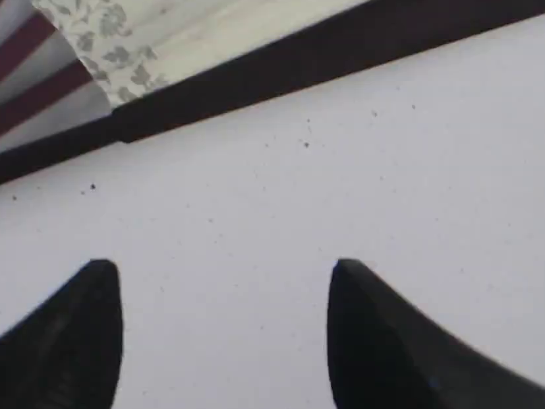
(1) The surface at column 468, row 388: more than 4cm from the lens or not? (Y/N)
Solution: Y
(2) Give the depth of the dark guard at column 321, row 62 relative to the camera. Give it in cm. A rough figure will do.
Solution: 20cm.
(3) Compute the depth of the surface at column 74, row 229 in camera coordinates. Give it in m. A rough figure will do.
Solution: Approximately 0.22m.
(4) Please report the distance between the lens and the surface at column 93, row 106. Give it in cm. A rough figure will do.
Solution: Maybe 20cm.
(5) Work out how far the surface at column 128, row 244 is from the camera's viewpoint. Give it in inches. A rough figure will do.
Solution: Its depth is about 9in.
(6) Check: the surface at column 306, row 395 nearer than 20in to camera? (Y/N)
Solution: Y
